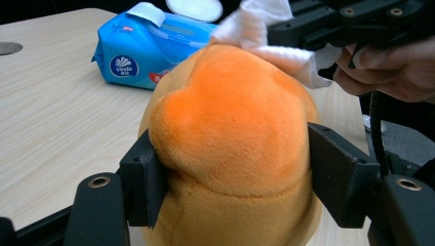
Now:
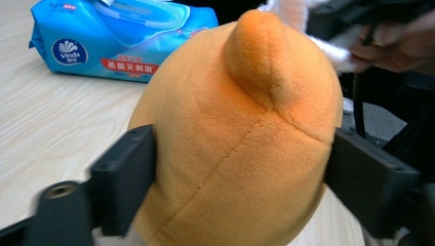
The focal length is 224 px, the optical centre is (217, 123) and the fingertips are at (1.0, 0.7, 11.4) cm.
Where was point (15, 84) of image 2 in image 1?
[78, 92]
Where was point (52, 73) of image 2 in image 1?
[106, 83]
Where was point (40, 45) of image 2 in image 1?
[100, 60]
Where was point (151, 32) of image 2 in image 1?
[194, 51]
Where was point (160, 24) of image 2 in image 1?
[202, 44]
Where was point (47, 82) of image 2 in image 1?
[102, 91]
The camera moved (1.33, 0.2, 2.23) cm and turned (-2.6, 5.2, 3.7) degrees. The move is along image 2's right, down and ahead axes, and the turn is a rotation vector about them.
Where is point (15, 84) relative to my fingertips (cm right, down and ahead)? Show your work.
Same point in image 1: (78, 92)
Lens distortion: small
With the camera's turn undone = (78, 92) rotated by (2.6, -5.2, -3.7) degrees = (45, 90)
Shift in x = 45 - 15 = 30 px
Pixels from centre = 45 - 217 = -172 px
Depth = (focal length * move right - pixels from centre * move ahead) / shift = (224 * 1.33 - (-172) * 2.23) / 30 = (297.92 - (-383.56)) / 30 = 681.48 / 30 = 22.7 cm
Right of the camera ~ -20.7 cm
Down from the camera ~ -4.0 cm
From the fingertips = (right, down, depth) - fingertips = (-20.7, -4.0, 22.7) - (1.0, 0.7, 11.4) = (-21.7, -4.7, 11.3) cm
Between the fingers? no
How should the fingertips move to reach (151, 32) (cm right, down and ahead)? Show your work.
Same point in image 1: (194, 51)
Lens distortion: small
With the camera's turn undone = (194, 51) rotated by (2.6, -5.2, -3.7) degrees = (168, 41)
Shift in x = 168 - 151 = 17 px
Pixels from centre = 168 - 217 = -49 px
Depth = (focal length * move right - pixels from centre * move ahead) / shift = (224 * 1.33 - (-49) * 2.23) / 17 = (297.92 - (-109.27)) / 17 = 407.19 / 17 = 24.0 cm
Right of the camera = (x - centre x) * depth / focal length = (151 - 217) * 24.0 / 224 = -7.1 cm
Down from the camera = (y - centre y) * depth / focal length = (32 - 123) * 24.0 / 224 = -9.8 cm
From the fingertips = (right, down, depth) - fingertips = (-7.1, -9.8, 24.0) - (1.0, 0.7, 11.4) = (-8.1, -10.5, 12.6) cm
Between the fingers? no
